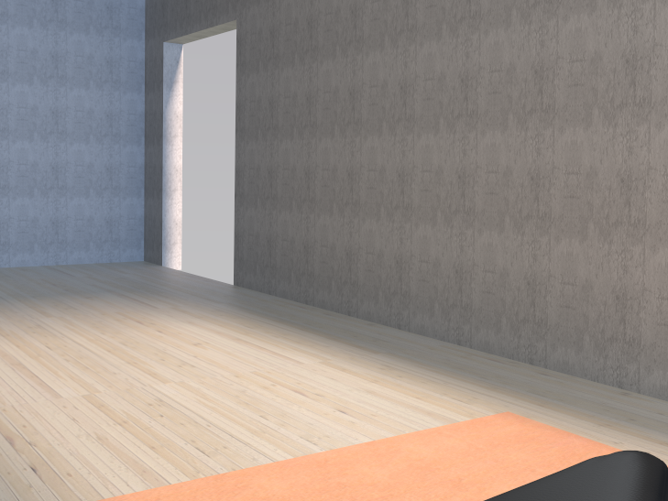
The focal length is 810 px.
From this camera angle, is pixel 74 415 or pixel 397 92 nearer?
pixel 74 415

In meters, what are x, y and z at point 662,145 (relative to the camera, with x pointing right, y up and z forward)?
(1.32, 0.43, 3.25)

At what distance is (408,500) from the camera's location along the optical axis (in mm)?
2246

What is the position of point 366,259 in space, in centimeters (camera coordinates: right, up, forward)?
(20, -5, 493)

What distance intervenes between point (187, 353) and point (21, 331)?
3.58 feet

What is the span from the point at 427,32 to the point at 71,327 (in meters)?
2.57

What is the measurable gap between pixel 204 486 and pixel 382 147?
2829 mm

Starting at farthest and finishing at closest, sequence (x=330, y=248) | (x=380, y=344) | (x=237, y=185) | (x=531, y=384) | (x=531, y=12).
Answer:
(x=237, y=185) > (x=330, y=248) > (x=380, y=344) > (x=531, y=12) > (x=531, y=384)

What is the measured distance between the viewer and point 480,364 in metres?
3.86

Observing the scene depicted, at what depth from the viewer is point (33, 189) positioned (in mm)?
7306

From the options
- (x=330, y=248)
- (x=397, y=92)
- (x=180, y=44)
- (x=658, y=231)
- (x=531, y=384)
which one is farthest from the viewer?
(x=180, y=44)

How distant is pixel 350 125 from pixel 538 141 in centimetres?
153

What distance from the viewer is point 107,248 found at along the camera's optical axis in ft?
25.4

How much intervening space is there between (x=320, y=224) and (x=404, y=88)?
118 centimetres

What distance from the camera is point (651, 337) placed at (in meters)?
3.33

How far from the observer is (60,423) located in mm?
2877

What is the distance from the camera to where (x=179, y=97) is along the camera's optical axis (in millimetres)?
7518

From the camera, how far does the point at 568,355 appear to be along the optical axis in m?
3.69

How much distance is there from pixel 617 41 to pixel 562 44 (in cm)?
30

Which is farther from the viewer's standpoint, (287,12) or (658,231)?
(287,12)

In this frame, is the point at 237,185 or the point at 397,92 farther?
the point at 237,185

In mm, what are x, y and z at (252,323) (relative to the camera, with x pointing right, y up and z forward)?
(-478, -429, 4797)

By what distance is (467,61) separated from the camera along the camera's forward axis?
4.14 m
